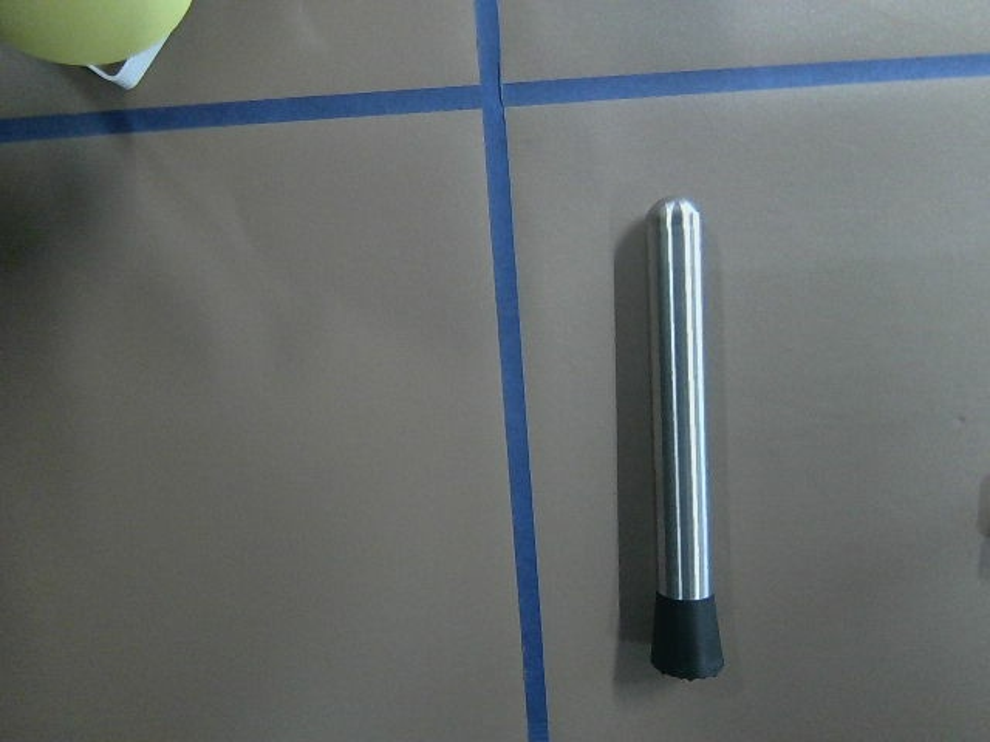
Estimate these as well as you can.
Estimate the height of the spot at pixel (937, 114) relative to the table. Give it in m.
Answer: 0.000 metres
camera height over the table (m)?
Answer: 0.322 metres
